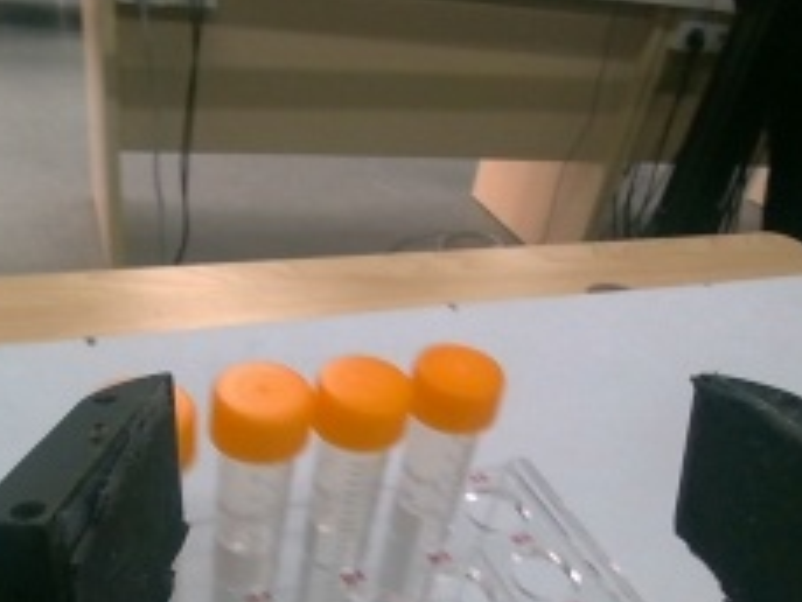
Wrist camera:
the orange cap seen at [264, 393] depth estimate: 15.2 centimeters
required jaw opening for the orange cap seen at [264, 393]: 1.9 centimeters
